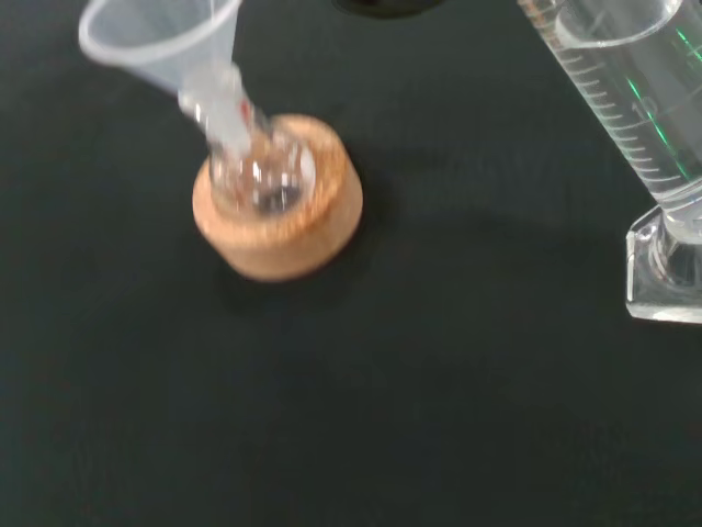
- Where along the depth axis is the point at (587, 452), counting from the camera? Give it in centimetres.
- The camera is 24.5 centimetres from the point at (587, 452).
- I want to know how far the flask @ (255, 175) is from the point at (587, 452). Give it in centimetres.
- Roughly 17.6 centimetres.
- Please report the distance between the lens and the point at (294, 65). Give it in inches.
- The point at (294, 65) sits about 16.0 inches away.
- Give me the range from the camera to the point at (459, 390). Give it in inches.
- The camera is 10.6 inches from the point at (459, 390).
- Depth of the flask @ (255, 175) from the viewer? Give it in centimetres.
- Maybe 29.8 centimetres.
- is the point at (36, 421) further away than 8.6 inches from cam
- yes
